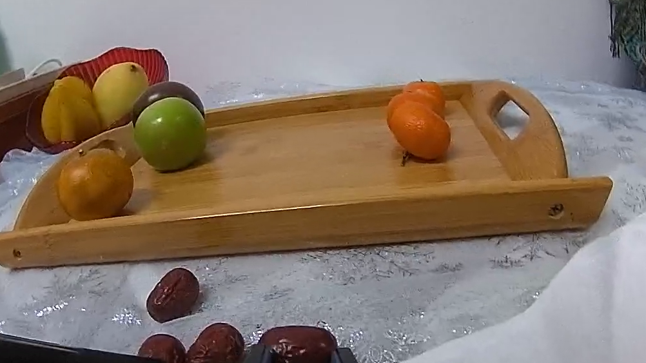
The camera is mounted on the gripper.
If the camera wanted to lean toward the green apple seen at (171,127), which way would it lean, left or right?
left

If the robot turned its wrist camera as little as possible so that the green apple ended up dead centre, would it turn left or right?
left

